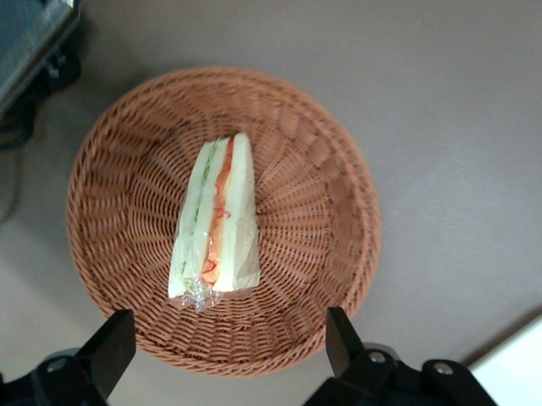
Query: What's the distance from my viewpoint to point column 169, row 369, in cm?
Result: 40 centimetres
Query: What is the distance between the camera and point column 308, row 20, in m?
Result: 0.31 metres
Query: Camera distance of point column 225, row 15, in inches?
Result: 12 inches
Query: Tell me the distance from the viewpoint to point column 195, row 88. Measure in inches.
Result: 11 inches
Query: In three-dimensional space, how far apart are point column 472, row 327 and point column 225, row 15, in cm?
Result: 41 centimetres
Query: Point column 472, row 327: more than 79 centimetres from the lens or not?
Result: no
